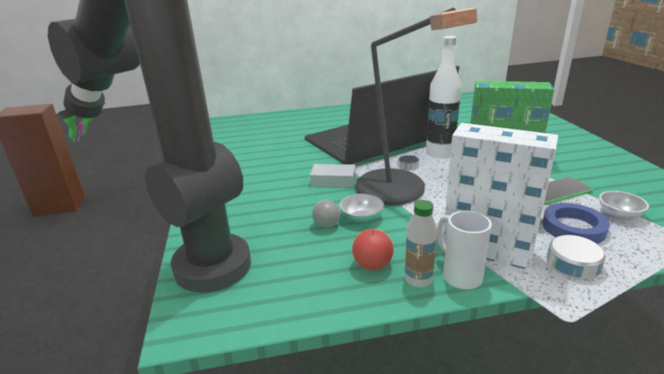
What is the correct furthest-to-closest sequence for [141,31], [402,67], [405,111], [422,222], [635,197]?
[402,67]
[405,111]
[635,197]
[422,222]
[141,31]

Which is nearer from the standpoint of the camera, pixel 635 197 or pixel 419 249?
pixel 419 249

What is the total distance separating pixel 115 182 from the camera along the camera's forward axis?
2.485m

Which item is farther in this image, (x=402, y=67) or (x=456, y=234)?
(x=402, y=67)

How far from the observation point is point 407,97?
1.125 m

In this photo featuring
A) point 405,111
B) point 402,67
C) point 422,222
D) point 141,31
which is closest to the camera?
point 141,31

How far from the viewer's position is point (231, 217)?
0.945 m

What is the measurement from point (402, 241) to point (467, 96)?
0.978m

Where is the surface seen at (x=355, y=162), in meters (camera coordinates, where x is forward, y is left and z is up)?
(1.163, -0.062, 0.063)

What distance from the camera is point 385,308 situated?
69.0 centimetres

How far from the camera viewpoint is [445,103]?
1092 mm

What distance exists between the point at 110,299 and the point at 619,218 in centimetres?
162.1

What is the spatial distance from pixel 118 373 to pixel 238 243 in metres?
0.859

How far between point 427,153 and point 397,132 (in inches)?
3.84

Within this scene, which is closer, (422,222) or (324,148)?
(422,222)

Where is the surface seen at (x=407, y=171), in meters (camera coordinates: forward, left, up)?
(1.063, -0.183, 0.037)

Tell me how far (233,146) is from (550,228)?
860 millimetres

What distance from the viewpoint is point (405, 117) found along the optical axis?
3.826 ft

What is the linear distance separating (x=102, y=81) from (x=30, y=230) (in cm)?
165.4

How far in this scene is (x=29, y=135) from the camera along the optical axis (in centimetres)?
200.7

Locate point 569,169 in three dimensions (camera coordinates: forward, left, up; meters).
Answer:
(1.082, -0.582, 0.043)

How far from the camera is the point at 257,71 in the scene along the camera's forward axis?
149.4 centimetres

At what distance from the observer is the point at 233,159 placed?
71.0 cm
